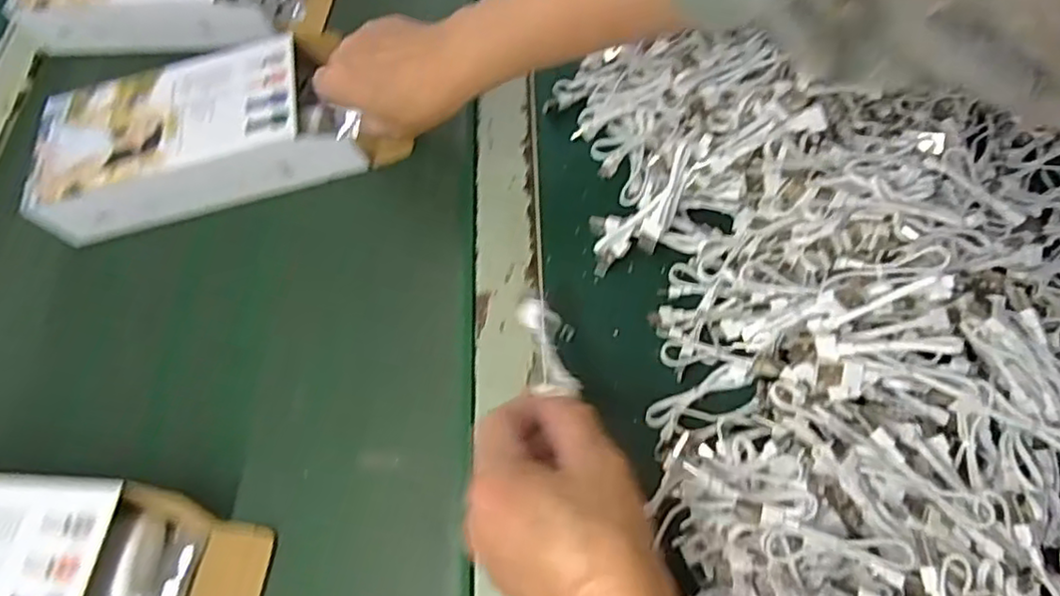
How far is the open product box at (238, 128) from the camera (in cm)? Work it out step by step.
Edges: (20, 202), (355, 113)
Physical size: about 25.7 cm
Apparent size = sqrt((355 - 20)^2 + (202 - 113)^2) = 347 px
Focal length: about 650 px
Distance = focal length * physical size / apparent size = 650 * 25.7 / 347 = 48.1 cm
